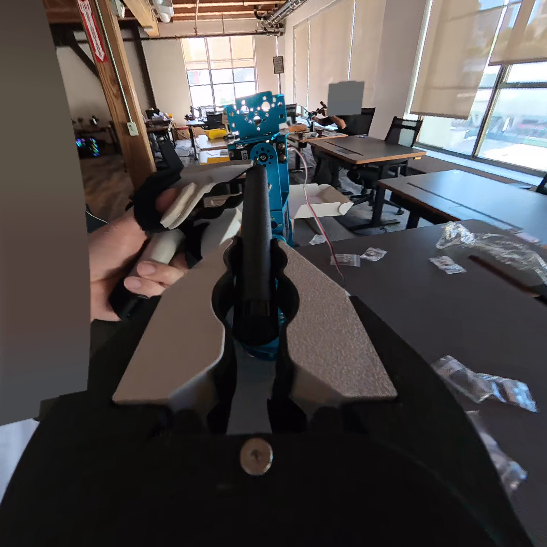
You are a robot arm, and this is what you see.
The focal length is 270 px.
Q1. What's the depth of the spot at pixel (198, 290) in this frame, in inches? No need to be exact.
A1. 4 in.

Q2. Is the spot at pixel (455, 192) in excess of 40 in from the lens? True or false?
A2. True.

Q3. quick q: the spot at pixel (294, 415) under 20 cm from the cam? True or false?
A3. False.

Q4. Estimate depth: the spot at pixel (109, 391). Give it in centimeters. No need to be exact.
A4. 6 cm.

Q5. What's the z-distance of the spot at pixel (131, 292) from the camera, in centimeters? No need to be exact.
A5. 22 cm.

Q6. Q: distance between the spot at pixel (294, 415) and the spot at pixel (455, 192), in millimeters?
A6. 2209 mm.

